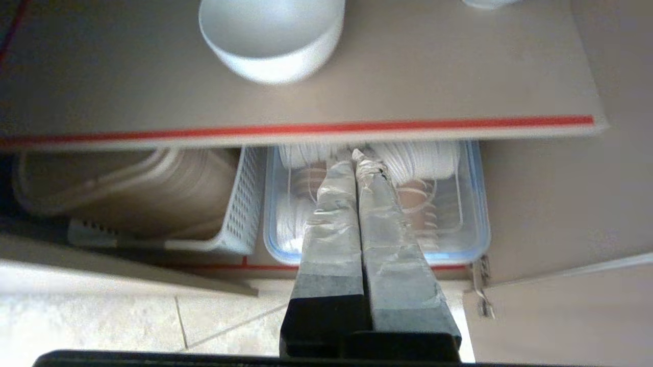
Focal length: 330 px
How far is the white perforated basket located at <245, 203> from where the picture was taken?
22.7 inches
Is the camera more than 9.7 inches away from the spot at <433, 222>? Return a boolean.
true
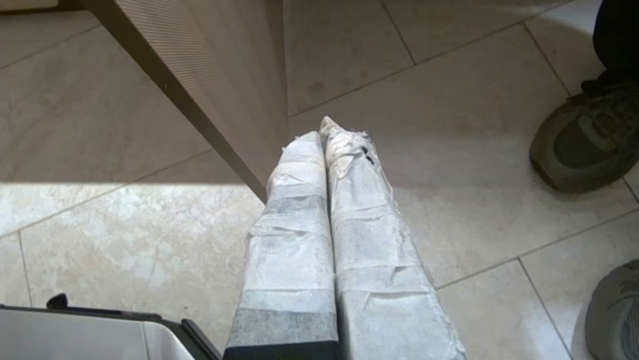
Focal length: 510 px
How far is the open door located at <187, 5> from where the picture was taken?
13.9 inches
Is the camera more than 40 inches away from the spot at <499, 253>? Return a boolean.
false
